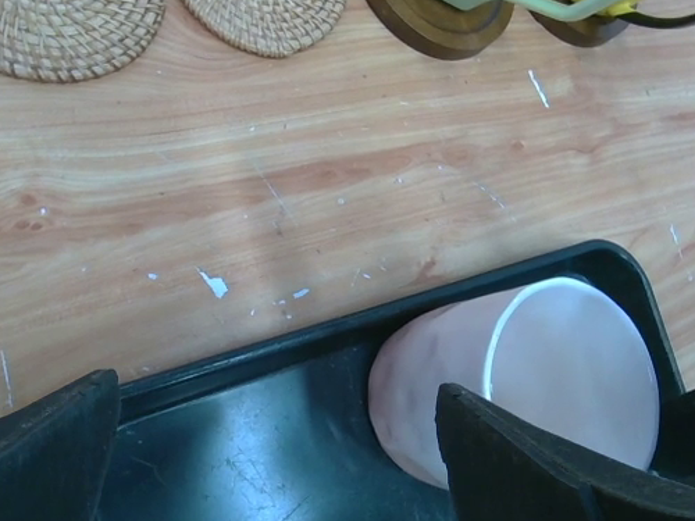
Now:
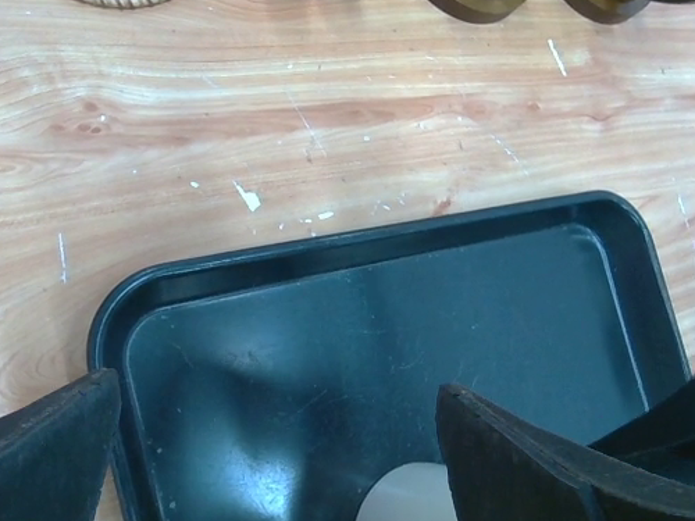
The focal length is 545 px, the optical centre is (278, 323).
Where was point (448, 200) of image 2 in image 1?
[432, 260]
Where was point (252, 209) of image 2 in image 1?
[219, 296]
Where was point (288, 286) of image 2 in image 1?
[264, 380]
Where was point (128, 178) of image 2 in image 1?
[77, 278]
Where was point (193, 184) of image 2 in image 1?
[151, 275]
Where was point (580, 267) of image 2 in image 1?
hidden
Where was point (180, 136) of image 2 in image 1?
[133, 223]
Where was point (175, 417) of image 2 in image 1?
out of view
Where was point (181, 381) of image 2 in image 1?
[151, 503]
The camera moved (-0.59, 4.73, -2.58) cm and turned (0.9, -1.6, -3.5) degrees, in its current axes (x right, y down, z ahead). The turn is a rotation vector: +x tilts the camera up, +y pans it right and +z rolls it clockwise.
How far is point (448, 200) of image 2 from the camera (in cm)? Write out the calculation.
In image 1: (432, 260)
Lens distortion: small
Without the rotation = (432, 260) rotated by (-0.9, 1.6, 3.5) degrees = (452, 278)
Disparity in y = 278 - 200 = 78 px
Pixels from centre = 278 - 323 = -45 px
Depth = (focal length · move down - pixels from centre · move ahead) / disparity = (545 · 4.73 - (-45) · (-2.58)) / 78 = (2577.85 - 116.1) / 78 = 2461.75 / 78 = 31.6 cm
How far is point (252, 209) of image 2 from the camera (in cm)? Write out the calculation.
In image 1: (219, 296)
Lens distortion: small
Without the rotation = (219, 296) rotated by (-0.9, 1.6, 3.5) degrees = (236, 302)
Disparity in y = 302 - 209 = 93 px
Pixels from centre = 302 - 323 = -21 px
Depth = (focal length · move down - pixels from centre · move ahead) / disparity = (545 · 4.73 - (-21) · (-2.58)) / 93 = (2577.85 - 54.18) / 93 = 2523.67 / 93 = 27.1 cm
